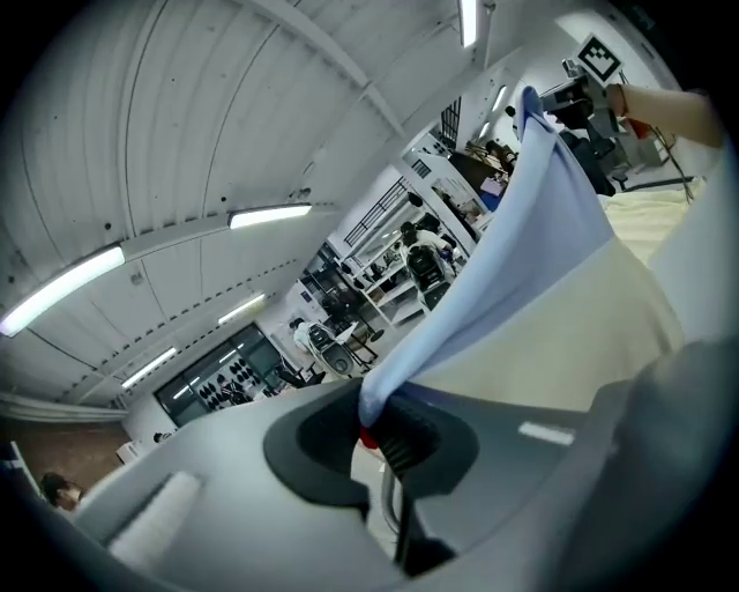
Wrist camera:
(1) Does the camera see pixel (x=304, y=148) from a shorter distance than pixel (x=210, y=380)?
Solution: Yes.
(2) Is pixel (x=292, y=161) nearer to the point the photo was taken from than pixel (x=222, y=161)?
Solution: No.
(3) So how far away from us is pixel (x=237, y=216) in this picture? No need to be exact. Tell me briefly.
Solution: The camera is separated from pixel (x=237, y=216) by 1.4 m.
(4) Distance from pixel (x=288, y=236) to pixel (x=237, y=216)? No need to be exact. Tell me briefly.
Solution: The distance of pixel (x=237, y=216) from pixel (x=288, y=236) is about 1.9 m.
(5) Using depth, how far is pixel (x=292, y=161) from pixel (x=304, y=148)? No need to be exact. Answer in a sentence.
Solution: A string stretched from pixel (x=292, y=161) to pixel (x=304, y=148) would measure 0.2 m.
(6) Estimate how far from the lens pixel (x=307, y=135) is. No need to be exact. Tell me briefly.
Solution: The camera is separated from pixel (x=307, y=135) by 1.5 m.
(7) How far from the camera would you say pixel (x=288, y=236) is? No need to be exact. Answer in a sentence.
Solution: The distance from the camera to pixel (x=288, y=236) comes out to 3.2 m.
(8) Distance, pixel (x=222, y=161) to pixel (x=210, y=380)? No need to be exact. Tell me briefly.
Solution: From pixel (x=222, y=161) to pixel (x=210, y=380) it is 4.9 m.
